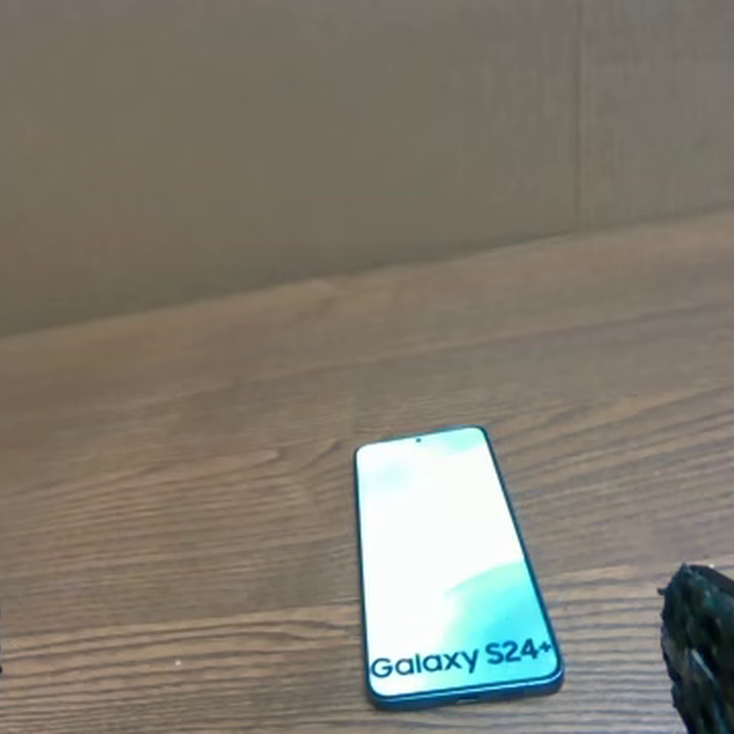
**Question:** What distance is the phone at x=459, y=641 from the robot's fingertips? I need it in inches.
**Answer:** 7.3

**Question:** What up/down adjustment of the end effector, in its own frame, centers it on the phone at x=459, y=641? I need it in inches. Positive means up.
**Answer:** -5.4

